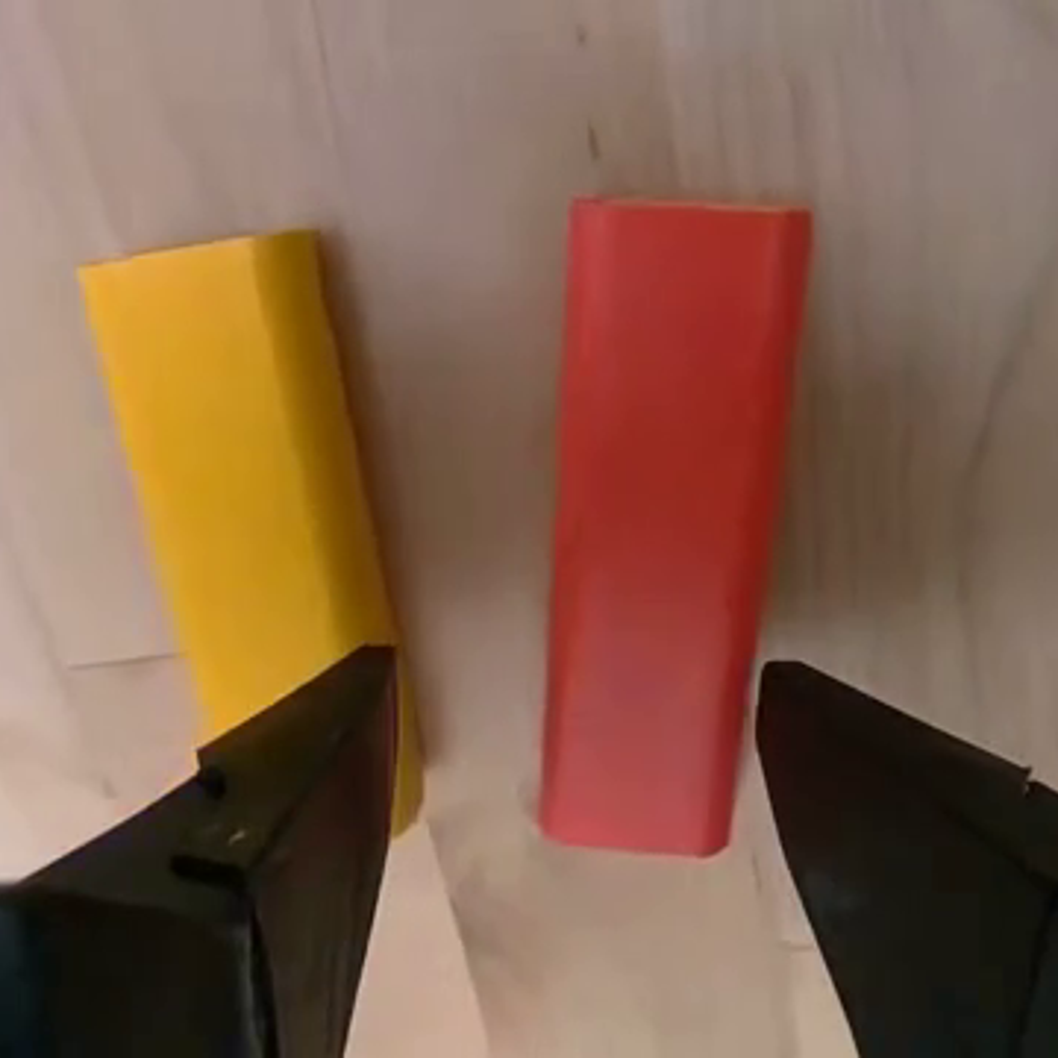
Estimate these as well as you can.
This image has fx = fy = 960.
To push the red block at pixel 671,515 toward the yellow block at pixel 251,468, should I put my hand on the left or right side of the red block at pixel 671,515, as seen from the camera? Right
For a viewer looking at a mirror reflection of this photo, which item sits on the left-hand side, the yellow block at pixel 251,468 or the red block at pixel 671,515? The red block
